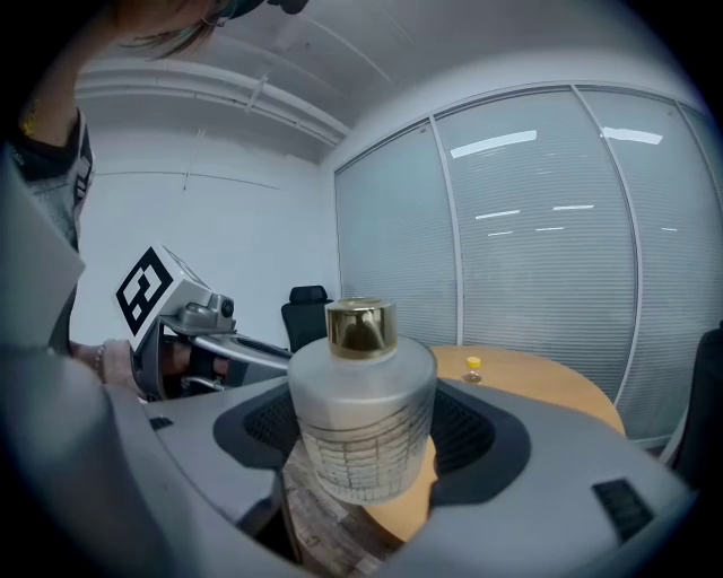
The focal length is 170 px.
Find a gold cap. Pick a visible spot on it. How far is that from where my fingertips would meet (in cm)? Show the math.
Where the fingertips would meet: pixel (353, 371), depth ≈ 10.7 cm
Gold cap: pixel (359, 325), depth ≈ 6.3 cm
Ahead = object depth - fingertip depth = 6.3 - 10.7 = -4.4 cm
Right of the fingertips ≈ 0.6 cm
Down from the fingertips ≈ -4.0 cm
Total distance = √(ahead² + right² + down²) = √((-4.4)² + 0.6² + (-4.0)²) = 6.0 cm
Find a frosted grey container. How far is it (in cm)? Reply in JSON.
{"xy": [363, 384], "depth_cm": 5.6}
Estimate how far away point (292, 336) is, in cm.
145.7
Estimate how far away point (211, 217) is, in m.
1.074
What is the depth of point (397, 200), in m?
1.188
